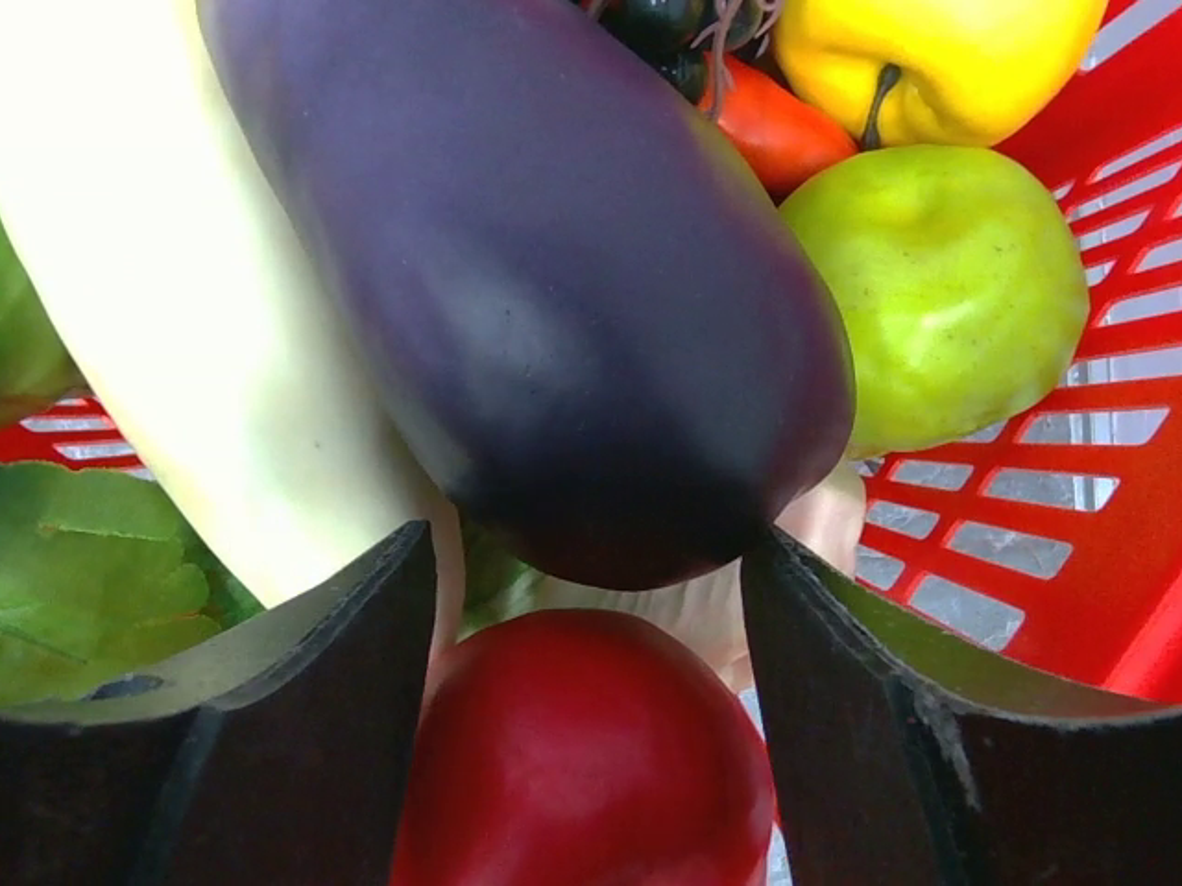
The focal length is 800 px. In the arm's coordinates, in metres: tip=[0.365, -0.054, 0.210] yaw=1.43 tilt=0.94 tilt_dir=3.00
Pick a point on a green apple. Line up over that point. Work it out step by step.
Green apple: pixel (929, 226)
Where the gripper would land: (587, 535)
Gap right in the picture ≈ 0.071 m
Gap up in the picture ≈ 0.064 m
Picture right, in the arm's axes = (cos(yaw), sin(yaw)) = (cos(1.43), sin(1.43)) = (0.140, 0.990)
Picture up, in the arm's axes = (-sin(yaw), cos(yaw)) = (-0.990, 0.140)
Move = gap right × picture right + gap up × picture up = 0.071 × (0.140, 0.990) + 0.064 × (-0.990, 0.140) = (-0.053, 0.079) m
Goal = tip + move = (0.365, -0.054) + (-0.053, 0.079) = (0.312, 0.025) m
Distance to move = √((-0.053)² + 0.079²) = 0.095 m
Lined up already (within 0.02 m)? 0.095 ≥ 0.02, so no
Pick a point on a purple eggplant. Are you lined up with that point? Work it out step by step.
Purple eggplant: pixel (575, 285)
Where the gripper would land: (587, 535)
Gap right in the picture ≈ -0.001 m
Gap up in the picture ≈ 0.036 m
Picture right, in the arm's axes = (cos(yaw), sin(yaw)) = (cos(1.43), sin(1.43)) = (0.140, 0.990)
Picture up, in the arm's axes = (-sin(yaw), cos(yaw)) = (-0.990, 0.140)
Move = gap right × picture right + gap up × picture up = -0.001 × (0.140, 0.990) + 0.036 × (-0.990, 0.140) = (-0.036, 0.004) m
Goal = tip + move = (0.365, -0.054) + (-0.036, 0.004) = (0.329, -0.050) m
Distance to move = √((-0.036)² + 0.004²) = 0.036 m
Lined up (within 0.02 m)? 0.036 ≥ 0.02, so no
